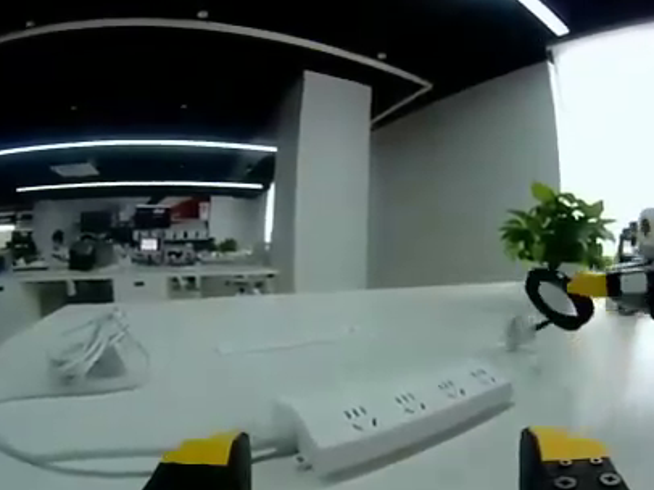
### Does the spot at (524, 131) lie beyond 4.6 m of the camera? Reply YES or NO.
NO

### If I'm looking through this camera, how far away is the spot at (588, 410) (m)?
0.22 m

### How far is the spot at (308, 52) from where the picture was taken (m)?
2.98 m

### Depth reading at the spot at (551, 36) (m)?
1.97 m

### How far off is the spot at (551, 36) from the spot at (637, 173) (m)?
1.35 m

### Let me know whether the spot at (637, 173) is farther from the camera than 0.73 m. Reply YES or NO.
YES

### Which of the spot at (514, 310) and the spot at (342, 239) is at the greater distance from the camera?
The spot at (342, 239)

